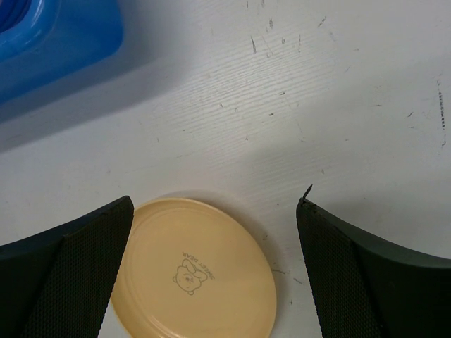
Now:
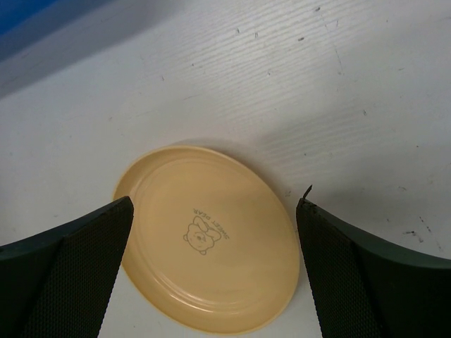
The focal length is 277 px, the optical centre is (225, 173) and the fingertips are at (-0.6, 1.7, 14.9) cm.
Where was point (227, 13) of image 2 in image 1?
[212, 91]
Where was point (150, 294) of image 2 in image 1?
[140, 337]
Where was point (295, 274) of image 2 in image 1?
[273, 310]
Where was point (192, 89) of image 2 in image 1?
[182, 149]
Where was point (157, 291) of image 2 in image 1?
[147, 333]
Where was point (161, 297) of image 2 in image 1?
out of view
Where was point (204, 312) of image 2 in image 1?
out of view
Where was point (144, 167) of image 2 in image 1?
[138, 218]
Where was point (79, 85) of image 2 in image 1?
[82, 143]
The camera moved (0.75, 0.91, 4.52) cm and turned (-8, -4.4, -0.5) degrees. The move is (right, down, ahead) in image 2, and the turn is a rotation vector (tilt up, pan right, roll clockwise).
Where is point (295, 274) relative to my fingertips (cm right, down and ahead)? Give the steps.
Match in image 1: (273, 310)
Lens distortion: small
Without the rotation = (273, 310) rotated by (8, 4.4, 0.5) degrees = (291, 267)
Shift in y = 267 - 274 = -7 px, too small to triangulate
Depth ≈ 24.3 cm
Right of the camera ≈ 6.2 cm
Down from the camera ≈ 9.0 cm
From the fingertips = (right, down, depth) - fingertips = (6.2, 9.0, 24.3) - (-0.6, 1.7, 14.9) = (6.8, 7.3, 9.4) cm
Is that point where the fingertips would close? no
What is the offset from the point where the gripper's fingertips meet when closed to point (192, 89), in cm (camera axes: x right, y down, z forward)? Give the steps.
Match in image 1: (182, 149)
Lens distortion: small, but the shift is too small to rely on once the turn is undone
Depth ≈ 25.1 cm
Right of the camera = (x - centre x) * depth / focal length = (192 - 225) * 25.1 / 277 = -3.0 cm
Down from the camera = (y - centre y) * depth / focal length = (89 - 173) * 25.1 / 277 = -7.6 cm
From the fingertips = (right, down, depth) - fingertips = (-3.0, -7.6, 25.1) - (-0.6, 1.7, 14.9) = (-2.4, -9.3, 10.2) cm
Is that point where the fingertips would close? no
